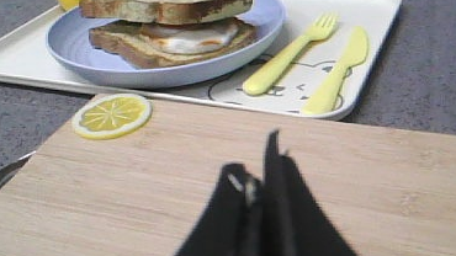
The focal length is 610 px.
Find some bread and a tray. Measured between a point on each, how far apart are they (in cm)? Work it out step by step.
Bread: pixel (169, 3), depth: about 50.5 cm
Tray: pixel (15, 58), depth: about 59.8 cm
Offset across the image: about 17.0 cm
Depth offset = 59.8 - 50.5 = 9.3 cm
Total distance = sqrt(offset across the image^2 + depth offset^2) = sqrt(17.0^2 + 9.3^2) = 19.4 cm
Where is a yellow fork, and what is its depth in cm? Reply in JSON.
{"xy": [256, 85], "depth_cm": 49.9}
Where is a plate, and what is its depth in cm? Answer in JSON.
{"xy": [84, 54], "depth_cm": 56.8}
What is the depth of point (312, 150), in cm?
40.0
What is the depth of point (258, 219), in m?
0.092
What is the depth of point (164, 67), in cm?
49.9
